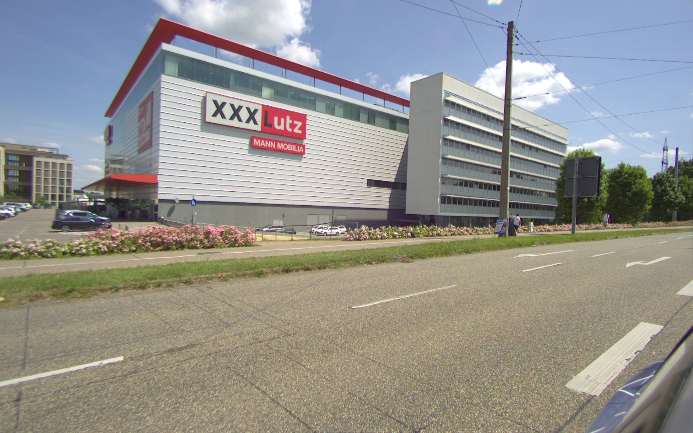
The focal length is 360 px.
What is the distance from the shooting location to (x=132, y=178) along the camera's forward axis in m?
48.7

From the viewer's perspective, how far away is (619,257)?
12.6m

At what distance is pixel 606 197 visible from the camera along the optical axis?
36.9m

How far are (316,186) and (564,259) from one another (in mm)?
57134

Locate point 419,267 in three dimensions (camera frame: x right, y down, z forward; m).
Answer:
(2.20, 1.48, 10.11)

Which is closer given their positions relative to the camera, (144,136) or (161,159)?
(161,159)

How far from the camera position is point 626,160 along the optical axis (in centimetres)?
4481

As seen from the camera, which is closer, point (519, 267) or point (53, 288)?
point (53, 288)

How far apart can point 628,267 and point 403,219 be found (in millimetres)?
67928

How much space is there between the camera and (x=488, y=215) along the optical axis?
7445 centimetres

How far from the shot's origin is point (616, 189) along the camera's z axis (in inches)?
1743

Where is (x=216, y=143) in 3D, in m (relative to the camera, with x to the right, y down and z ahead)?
(-19.54, -10.24, 55.57)

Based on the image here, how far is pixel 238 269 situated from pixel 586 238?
22286 mm

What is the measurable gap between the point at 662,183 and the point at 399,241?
177 ft

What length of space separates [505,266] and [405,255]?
305 centimetres

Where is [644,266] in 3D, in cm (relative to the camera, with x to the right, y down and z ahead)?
(871, 151, 1032)

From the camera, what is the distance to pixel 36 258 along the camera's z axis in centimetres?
980

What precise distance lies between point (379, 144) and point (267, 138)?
88.1 ft

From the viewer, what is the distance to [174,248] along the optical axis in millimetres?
12079

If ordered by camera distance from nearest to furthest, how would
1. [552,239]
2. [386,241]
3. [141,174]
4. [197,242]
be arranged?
[197,242] → [386,241] → [552,239] → [141,174]

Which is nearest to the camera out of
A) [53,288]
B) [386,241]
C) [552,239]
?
[53,288]

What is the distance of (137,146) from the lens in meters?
62.3
